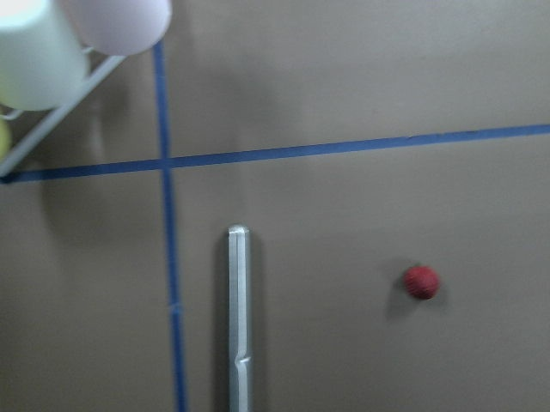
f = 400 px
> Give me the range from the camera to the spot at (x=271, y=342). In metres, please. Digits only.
0.369
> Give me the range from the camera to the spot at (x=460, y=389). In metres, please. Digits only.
0.373
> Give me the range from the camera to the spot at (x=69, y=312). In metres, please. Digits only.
0.365
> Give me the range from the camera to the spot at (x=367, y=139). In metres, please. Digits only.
0.385
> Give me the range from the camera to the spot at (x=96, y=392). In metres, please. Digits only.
0.361
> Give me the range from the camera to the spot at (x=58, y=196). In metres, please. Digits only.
0.371
